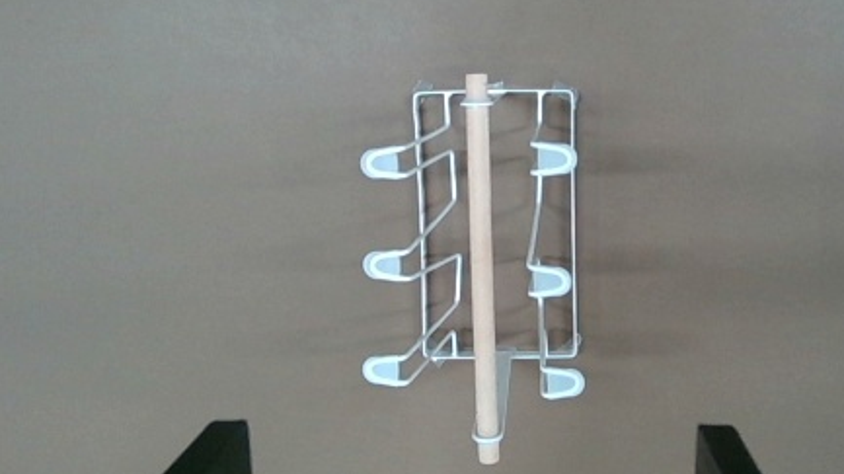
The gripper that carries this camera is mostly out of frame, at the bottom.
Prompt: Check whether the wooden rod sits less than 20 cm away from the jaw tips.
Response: No.

